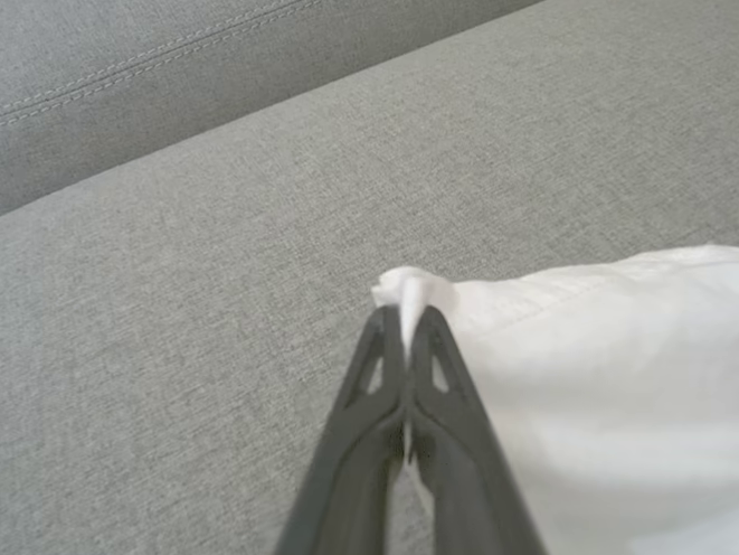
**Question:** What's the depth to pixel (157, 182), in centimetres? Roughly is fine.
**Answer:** 23cm

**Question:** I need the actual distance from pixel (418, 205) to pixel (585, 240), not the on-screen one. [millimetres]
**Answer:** 58mm

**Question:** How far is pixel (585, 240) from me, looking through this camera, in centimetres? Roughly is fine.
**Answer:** 18cm

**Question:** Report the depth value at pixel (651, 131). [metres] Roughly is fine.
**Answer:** 0.20m

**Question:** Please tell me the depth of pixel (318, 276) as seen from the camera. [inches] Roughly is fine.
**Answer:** 7in

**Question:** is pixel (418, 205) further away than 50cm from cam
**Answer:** no

